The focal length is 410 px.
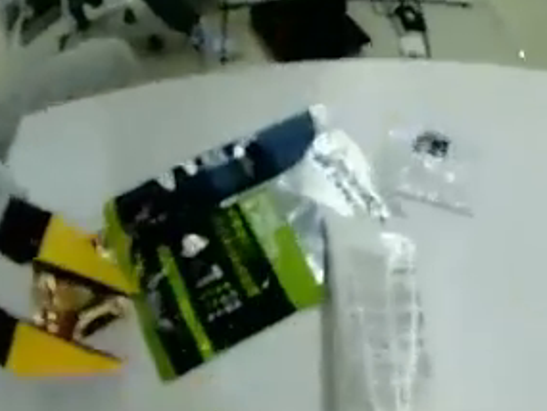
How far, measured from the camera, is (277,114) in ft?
0.882

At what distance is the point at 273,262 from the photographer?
20.9cm

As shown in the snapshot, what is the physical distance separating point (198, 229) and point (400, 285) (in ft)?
0.373

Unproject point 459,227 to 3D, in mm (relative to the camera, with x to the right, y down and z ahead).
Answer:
(107, 11, 214)

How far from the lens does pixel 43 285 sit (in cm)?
21.6

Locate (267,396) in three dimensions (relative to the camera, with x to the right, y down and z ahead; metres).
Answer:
(-0.006, 0.090, 0.176)

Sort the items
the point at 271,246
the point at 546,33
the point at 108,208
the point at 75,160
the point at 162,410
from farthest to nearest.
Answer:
the point at 546,33 > the point at 75,160 > the point at 108,208 > the point at 271,246 > the point at 162,410

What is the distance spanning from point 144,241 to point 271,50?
1355mm

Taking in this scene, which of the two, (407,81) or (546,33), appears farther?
(546,33)

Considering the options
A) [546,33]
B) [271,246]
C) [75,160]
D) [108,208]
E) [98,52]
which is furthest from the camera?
[546,33]

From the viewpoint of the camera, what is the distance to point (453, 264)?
0.202 meters

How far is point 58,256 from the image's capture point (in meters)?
0.146

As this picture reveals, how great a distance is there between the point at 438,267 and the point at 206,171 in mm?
147

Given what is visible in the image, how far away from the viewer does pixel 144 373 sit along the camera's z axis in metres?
0.187

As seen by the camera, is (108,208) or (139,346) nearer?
(139,346)

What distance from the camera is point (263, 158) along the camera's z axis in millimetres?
245

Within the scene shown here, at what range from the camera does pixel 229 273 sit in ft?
0.685

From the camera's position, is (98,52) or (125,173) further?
(98,52)

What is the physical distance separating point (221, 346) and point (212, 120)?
152mm

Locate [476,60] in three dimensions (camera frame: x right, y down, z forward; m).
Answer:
(0.752, -0.593, 1.352)

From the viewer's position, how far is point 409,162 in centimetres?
24.0

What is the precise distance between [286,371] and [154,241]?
0.340 ft

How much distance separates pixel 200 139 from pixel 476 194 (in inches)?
7.11
